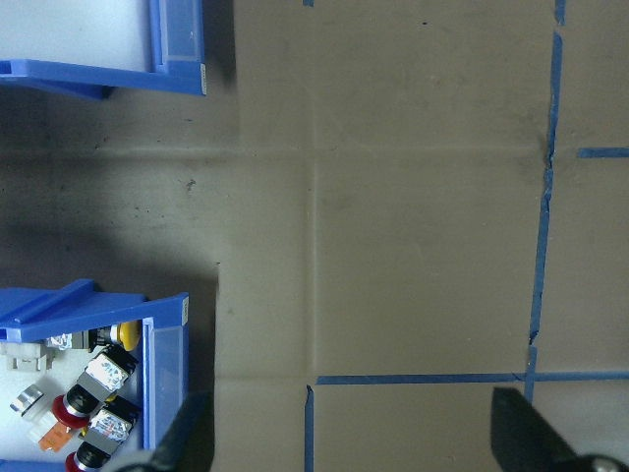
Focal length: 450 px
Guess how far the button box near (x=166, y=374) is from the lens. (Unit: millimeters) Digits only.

408

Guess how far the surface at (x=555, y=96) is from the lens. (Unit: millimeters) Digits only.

437

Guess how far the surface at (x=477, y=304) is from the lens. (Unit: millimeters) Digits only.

472

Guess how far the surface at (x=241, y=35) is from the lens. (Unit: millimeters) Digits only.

420

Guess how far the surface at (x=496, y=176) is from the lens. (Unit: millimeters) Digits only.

449

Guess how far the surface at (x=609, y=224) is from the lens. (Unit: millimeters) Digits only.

460

